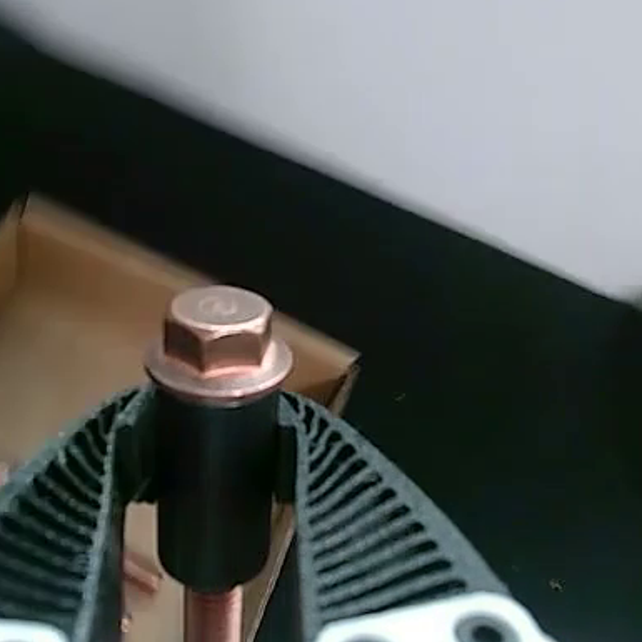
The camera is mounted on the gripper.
The true width of the copper hex-head bolt at (217, 356) is 21 mm.
